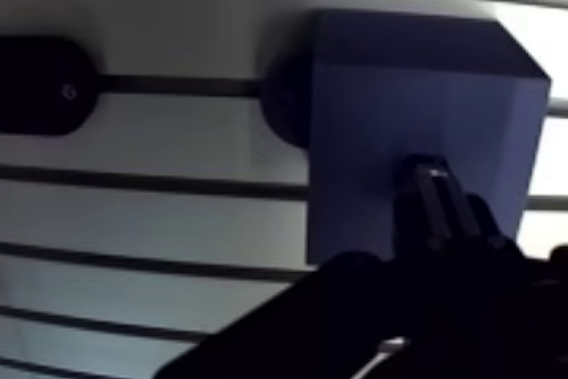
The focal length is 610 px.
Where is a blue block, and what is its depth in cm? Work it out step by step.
Position in the image: (431, 87)
Edges: (309, 136), (536, 141)
Size in the image = sqrt((536 - 309)^2 + (141 - 136)^2) = 227 px
Real size ≈ 7.3 cm
Depth = focal length * real size / size in the image = 610 * 7.3 / 227 = 19.6 cm
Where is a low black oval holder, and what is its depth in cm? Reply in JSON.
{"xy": [3, 86], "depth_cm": 24.2}
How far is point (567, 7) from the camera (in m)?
0.241
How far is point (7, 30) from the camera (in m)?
0.244
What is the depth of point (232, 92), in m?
0.262
